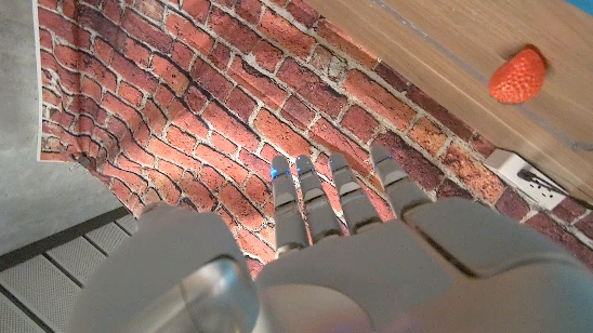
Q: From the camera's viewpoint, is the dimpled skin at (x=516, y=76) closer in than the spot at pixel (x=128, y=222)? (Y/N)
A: Y
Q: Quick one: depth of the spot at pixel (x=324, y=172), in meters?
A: 0.634 m
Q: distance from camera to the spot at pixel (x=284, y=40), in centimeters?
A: 65.4 cm
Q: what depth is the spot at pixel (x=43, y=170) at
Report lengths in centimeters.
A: 107.2 cm
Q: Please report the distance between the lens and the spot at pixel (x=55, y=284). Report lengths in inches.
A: 45.1 in
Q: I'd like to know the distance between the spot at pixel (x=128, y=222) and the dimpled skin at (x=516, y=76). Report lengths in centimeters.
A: 202.4 cm
